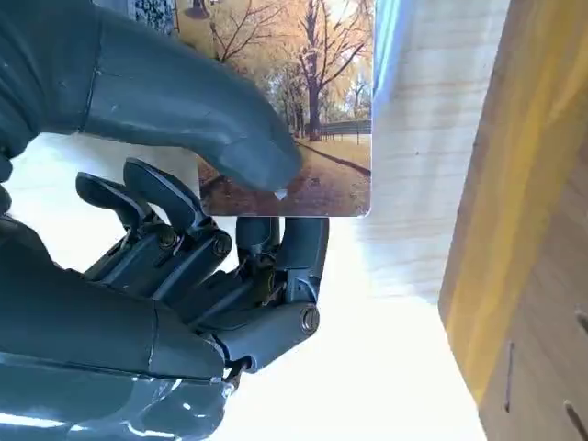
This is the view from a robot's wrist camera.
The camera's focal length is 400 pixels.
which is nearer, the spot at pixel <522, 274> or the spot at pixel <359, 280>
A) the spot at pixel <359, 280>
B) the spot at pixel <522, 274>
B
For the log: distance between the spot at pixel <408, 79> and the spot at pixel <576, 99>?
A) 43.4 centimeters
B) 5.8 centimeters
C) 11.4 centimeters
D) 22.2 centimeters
B
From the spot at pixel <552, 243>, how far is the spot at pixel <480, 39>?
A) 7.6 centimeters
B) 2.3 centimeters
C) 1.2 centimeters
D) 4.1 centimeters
A
